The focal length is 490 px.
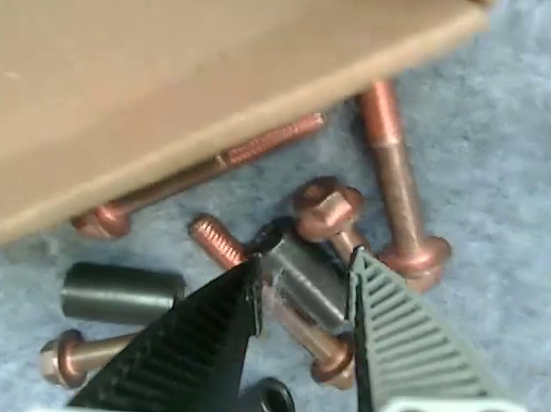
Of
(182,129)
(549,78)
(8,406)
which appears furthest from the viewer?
(8,406)

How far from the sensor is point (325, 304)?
0.480ft

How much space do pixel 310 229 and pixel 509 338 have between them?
0.276 ft

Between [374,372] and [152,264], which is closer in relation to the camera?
[374,372]

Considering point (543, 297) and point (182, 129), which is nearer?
point (182, 129)

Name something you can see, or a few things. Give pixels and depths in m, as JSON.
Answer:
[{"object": "box", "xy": [152, 70], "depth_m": 0.127}, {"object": "bolts", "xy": [398, 173], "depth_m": 0.131}]

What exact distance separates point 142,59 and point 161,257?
0.210ft

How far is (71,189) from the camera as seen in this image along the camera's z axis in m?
0.088

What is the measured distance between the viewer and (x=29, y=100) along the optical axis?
0.440ft

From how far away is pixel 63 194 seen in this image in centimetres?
8.8

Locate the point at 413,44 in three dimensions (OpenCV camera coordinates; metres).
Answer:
(0.020, -0.024, 0.071)

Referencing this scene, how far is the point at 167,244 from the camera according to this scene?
157mm

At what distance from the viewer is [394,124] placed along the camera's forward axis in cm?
12.6

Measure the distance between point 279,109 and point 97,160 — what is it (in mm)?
40

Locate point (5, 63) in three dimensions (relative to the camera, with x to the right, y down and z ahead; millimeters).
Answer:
(-71, -37, 130)

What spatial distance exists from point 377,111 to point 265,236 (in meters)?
0.050

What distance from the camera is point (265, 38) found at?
11.3cm

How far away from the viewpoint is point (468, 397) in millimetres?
82
